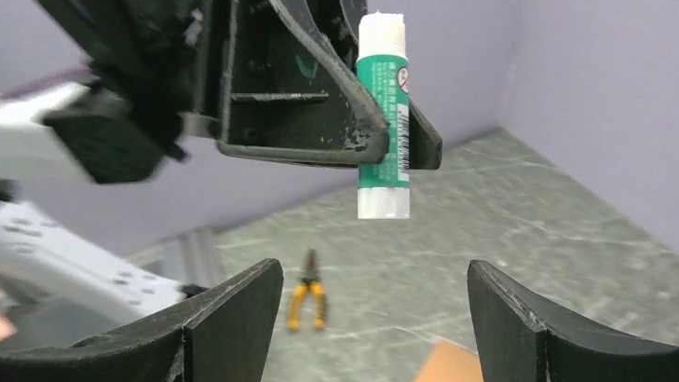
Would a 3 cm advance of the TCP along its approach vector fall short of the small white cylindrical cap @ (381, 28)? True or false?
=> true
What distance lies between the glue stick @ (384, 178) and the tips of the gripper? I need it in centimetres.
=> About 3.3 cm straight-line.
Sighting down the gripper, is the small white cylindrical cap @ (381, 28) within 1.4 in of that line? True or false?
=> false
